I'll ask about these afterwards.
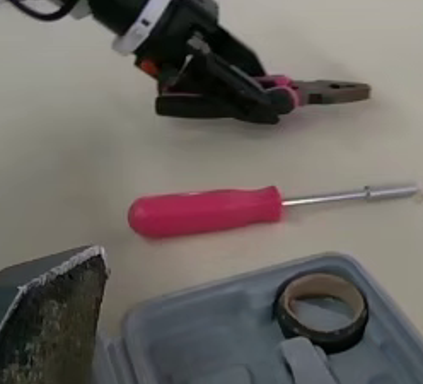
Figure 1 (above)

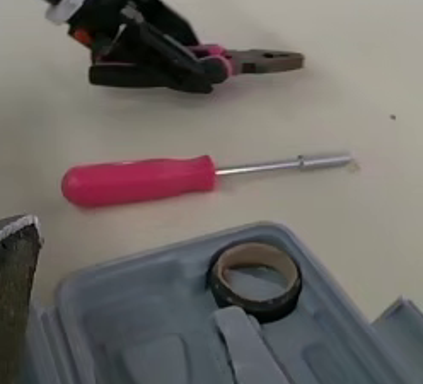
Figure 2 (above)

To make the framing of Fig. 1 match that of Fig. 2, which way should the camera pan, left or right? Right.
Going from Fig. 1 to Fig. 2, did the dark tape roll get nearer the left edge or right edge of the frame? Left edge.
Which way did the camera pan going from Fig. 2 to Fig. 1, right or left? Left.
